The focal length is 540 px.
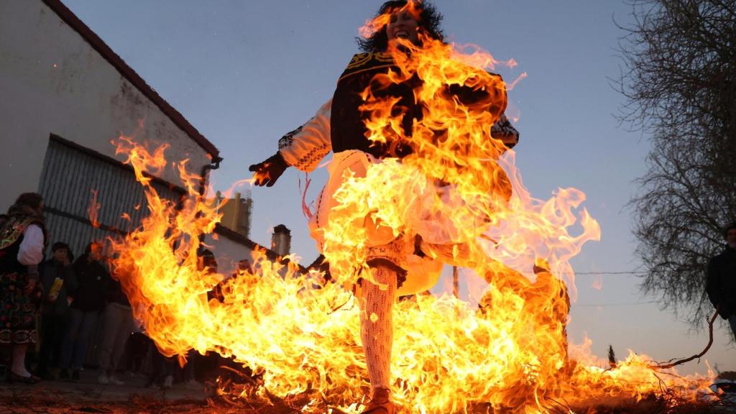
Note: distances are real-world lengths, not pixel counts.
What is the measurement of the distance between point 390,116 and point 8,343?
476 centimetres

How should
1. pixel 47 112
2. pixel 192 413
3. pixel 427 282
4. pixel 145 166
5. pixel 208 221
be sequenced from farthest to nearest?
pixel 145 166, pixel 47 112, pixel 208 221, pixel 427 282, pixel 192 413

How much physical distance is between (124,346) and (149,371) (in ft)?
1.90

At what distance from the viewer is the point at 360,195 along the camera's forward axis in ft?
11.0

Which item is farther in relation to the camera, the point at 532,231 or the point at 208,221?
the point at 208,221

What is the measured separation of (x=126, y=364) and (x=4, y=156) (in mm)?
4028

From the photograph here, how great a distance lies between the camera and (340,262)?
3562mm

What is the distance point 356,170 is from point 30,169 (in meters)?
8.23

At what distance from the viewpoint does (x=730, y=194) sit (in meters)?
13.4

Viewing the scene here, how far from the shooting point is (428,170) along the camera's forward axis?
345cm

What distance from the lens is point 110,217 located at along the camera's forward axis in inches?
439

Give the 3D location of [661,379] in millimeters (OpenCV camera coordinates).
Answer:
(1940, 1142, 3564)

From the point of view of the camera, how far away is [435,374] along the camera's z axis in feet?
11.1

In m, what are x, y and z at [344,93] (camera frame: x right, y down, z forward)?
(-0.16, -0.77, 3.63)

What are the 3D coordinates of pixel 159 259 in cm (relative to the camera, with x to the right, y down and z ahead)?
(-163, 41, 422)

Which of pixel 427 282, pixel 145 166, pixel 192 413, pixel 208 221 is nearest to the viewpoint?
pixel 192 413

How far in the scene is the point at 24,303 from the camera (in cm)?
577

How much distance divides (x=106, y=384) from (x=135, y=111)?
22.1 feet

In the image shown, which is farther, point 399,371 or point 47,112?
point 47,112

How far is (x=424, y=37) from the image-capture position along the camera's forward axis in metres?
4.05

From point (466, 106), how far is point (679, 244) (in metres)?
16.8

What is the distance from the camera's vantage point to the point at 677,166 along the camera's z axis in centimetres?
1561
